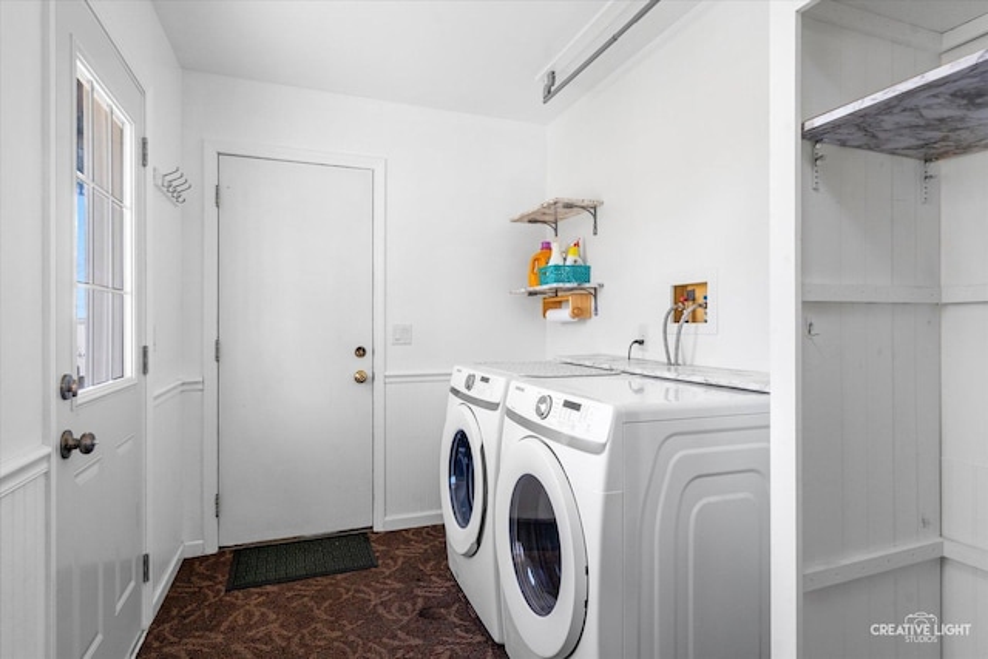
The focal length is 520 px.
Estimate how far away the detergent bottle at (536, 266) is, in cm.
313.5
